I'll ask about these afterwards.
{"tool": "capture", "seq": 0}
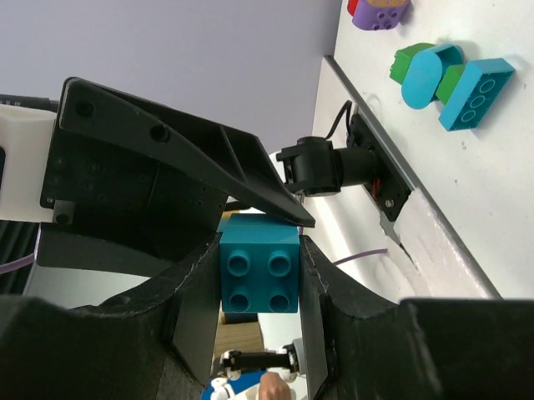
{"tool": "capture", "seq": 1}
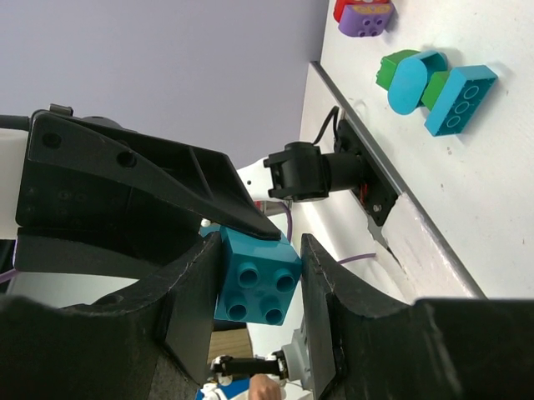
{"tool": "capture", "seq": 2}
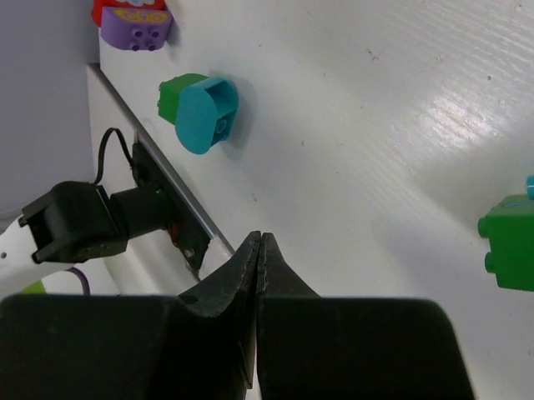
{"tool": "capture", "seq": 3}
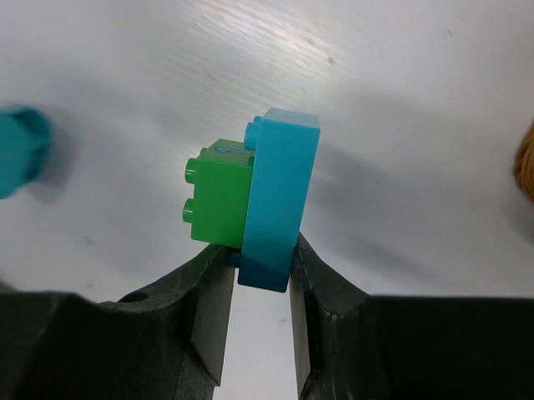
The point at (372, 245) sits 22 cm from the camera.
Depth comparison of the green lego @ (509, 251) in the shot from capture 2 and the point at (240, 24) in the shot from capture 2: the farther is the point at (240, 24) in the shot from capture 2.
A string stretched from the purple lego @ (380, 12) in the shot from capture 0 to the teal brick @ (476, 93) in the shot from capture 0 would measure 17 cm.
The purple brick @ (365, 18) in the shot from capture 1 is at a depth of 39 cm.
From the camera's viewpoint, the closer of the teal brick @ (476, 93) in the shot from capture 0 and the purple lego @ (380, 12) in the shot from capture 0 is the teal brick.
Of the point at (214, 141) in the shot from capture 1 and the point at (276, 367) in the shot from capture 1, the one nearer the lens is the point at (214, 141) in the shot from capture 1.
